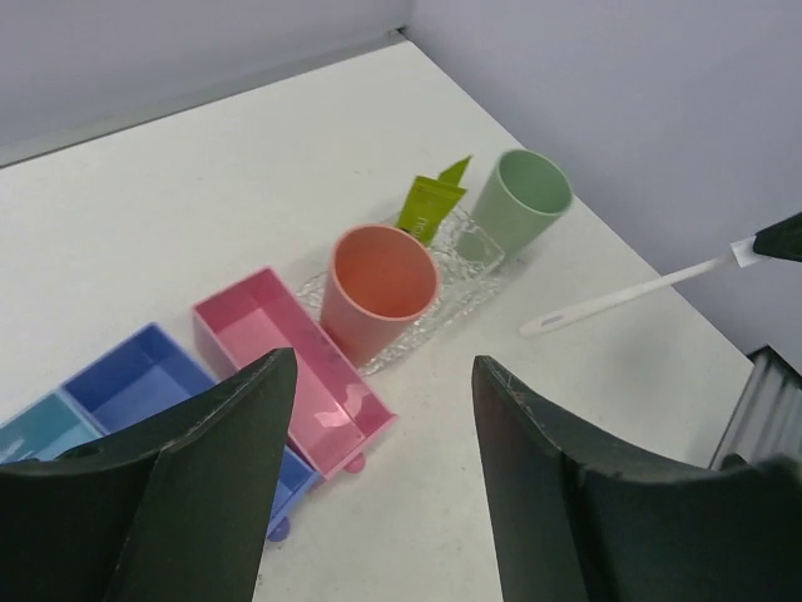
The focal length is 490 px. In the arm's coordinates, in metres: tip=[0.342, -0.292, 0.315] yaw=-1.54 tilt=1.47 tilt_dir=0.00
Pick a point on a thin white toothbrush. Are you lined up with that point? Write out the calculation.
Thin white toothbrush: pixel (742, 253)
Where the gripper would land, going straight down: (269, 521)
Offset right in the image ≈ 0.226 m
Offset up in the image ≈ 0.120 m
Image right, in the arm's axes = (cos(yaw), sin(yaw)) = (cos(-1.54), sin(-1.54)) = (0.031, -1.000)
Image up, in the arm's axes = (-sin(yaw), cos(yaw)) = (1.000, 0.031)
Move = offset right × image right + offset up × image up = 0.226 × (0.031, -1.000) + 0.120 × (1.000, 0.031) = (0.127, -0.222) m
Goal = tip + move = (0.342, -0.292) + (0.127, -0.222) = (0.469, -0.514) m
Length of the move = √(0.127² + (-0.222)²) = 0.256 m
Lined up (within 0.02 m)? 0.256 ≥ 0.02, so no
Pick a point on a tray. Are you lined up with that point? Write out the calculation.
Tray: pixel (48, 427)
Where the gripper would land, going straight down: (269, 521)
Offset right in the image ≈ -0.163 m
Offset up in the image ≈ 0.044 m
Image right, in the arm's axes = (cos(yaw), sin(yaw)) = (cos(-1.54), sin(-1.54)) = (0.031, -1.000)
Image up, in the arm's axes = (-sin(yaw), cos(yaw)) = (1.000, 0.031)
Move = offset right × image right + offset up × image up = -0.163 × (0.031, -1.000) + 0.044 × (1.000, 0.031) = (0.039, 0.164) m
Goal = tip + move = (0.342, -0.292) + (0.039, 0.164) = (0.381, -0.128) m
Length of the move = √(0.039² + 0.164²) = 0.169 m
Lined up (within 0.02 m)? 0.169 ≥ 0.02, so no
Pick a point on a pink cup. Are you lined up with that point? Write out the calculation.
Pink cup: pixel (382, 282)
Where the gripper would land, going straight down: (269, 521)
Offset right in the image ≈ 0.062 m
Offset up in the image ≈ 0.190 m
Image right, in the arm's axes = (cos(yaw), sin(yaw)) = (cos(-1.54), sin(-1.54)) = (0.031, -1.000)
Image up, in the arm's axes = (-sin(yaw), cos(yaw)) = (1.000, 0.031)
Move = offset right × image right + offset up × image up = 0.062 × (0.031, -1.000) + 0.190 × (1.000, 0.031) = (0.192, -0.056) m
Goal = tip + move = (0.342, -0.292) + (0.192, -0.056) = (0.534, -0.348) m
Length of the move = √(0.192² + (-0.056)²) = 0.200 m
Lined up (within 0.02 m)? 0.200 ≥ 0.02, so no
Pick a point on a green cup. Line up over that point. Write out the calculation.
Green cup: pixel (524, 176)
Where the gripper would land, going straight down: (269, 521)
Offset right in the image ≈ 0.206 m
Offset up in the image ≈ 0.344 m
Image right, in the arm's axes = (cos(yaw), sin(yaw)) = (cos(-1.54), sin(-1.54)) = (0.031, -1.000)
Image up, in the arm's axes = (-sin(yaw), cos(yaw)) = (1.000, 0.031)
Move = offset right × image right + offset up × image up = 0.206 × (0.031, -1.000) + 0.344 × (1.000, 0.031) = (0.350, -0.195) m
Goal = tip + move = (0.342, -0.292) + (0.350, -0.195) = (0.692, -0.487) m
Length of the move = √(0.350² + (-0.195)²) = 0.401 m
Lined up to begin with (within 0.02 m)? 0.401 ≥ 0.02, so no
